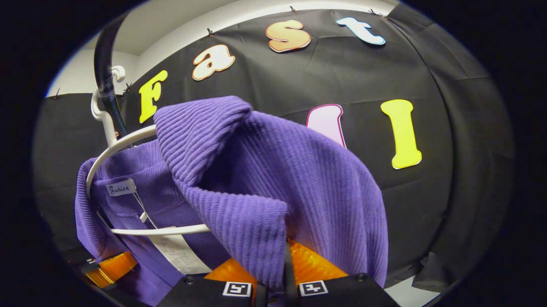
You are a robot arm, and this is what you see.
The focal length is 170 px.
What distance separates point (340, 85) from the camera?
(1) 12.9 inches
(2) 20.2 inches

2

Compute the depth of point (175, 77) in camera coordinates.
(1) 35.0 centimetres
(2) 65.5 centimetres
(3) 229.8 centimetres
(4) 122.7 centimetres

2

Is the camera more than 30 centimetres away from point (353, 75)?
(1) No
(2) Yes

2

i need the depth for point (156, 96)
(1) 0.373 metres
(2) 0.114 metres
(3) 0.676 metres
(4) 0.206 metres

3

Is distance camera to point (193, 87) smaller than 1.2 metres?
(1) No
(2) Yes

2

